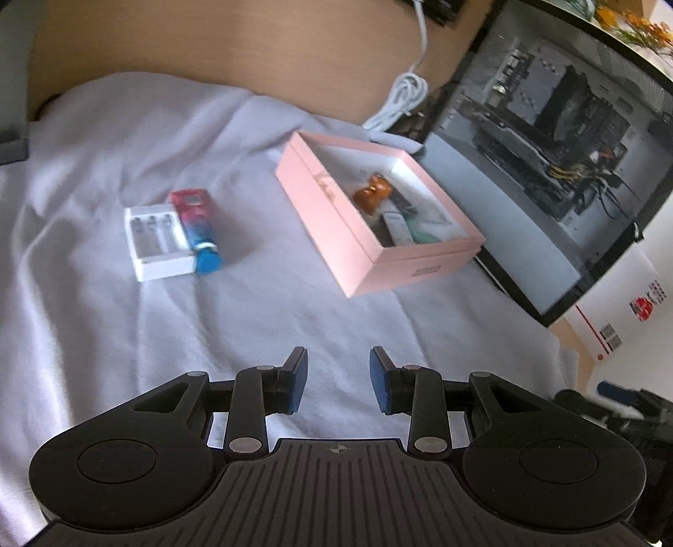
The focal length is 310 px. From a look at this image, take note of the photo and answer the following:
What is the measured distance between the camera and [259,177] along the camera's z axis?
14.54 inches

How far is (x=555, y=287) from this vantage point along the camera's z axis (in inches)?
13.61

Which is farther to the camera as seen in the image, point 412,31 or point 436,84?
point 436,84

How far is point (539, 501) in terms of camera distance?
0.039 metres

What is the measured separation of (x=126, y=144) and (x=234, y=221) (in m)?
0.143

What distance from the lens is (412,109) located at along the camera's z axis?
45.7 centimetres

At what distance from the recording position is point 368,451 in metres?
0.062

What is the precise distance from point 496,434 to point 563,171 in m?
0.413

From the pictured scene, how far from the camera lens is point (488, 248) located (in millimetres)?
425

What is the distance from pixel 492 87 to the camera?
14.44 inches

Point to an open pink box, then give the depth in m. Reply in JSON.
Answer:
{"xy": [358, 248], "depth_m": 0.279}

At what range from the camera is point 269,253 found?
0.976 ft

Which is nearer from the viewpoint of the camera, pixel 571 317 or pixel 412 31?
pixel 412 31

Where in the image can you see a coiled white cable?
(400, 101)

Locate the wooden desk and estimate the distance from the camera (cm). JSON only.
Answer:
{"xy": [210, 46], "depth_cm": 27.6}

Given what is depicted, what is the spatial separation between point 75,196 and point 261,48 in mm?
276

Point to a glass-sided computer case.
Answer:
(547, 147)

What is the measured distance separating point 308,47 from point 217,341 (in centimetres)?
37.6

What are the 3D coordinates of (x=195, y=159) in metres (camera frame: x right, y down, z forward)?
(-0.160, -0.137, 0.319)

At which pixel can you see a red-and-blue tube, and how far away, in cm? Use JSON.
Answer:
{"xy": [198, 229], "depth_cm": 25.2}

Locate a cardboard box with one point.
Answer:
(623, 312)

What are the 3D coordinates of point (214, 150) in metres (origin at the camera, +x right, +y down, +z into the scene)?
(-0.142, -0.150, 0.330)

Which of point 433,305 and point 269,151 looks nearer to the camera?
point 433,305
